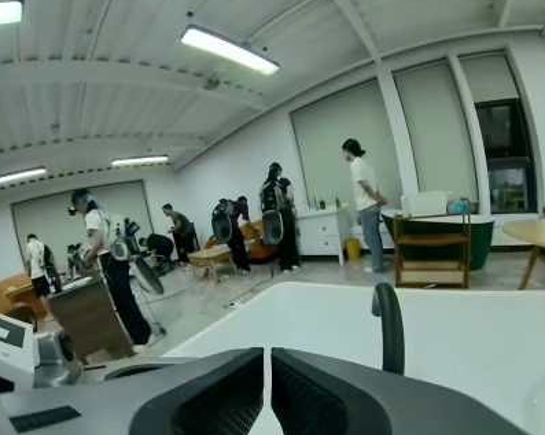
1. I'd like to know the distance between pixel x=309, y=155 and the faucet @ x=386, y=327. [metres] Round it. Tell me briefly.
Best guess: 3.3 metres.
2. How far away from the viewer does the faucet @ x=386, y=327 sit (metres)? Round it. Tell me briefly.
Around 0.2 metres.
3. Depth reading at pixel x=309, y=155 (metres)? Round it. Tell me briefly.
3.3 metres or so.
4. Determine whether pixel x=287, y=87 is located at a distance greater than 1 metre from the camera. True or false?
True
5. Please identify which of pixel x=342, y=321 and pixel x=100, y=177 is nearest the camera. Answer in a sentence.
Pixel x=342, y=321 is closer to the camera.
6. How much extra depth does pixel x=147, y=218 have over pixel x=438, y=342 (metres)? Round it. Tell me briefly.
Estimated 4.0 metres.
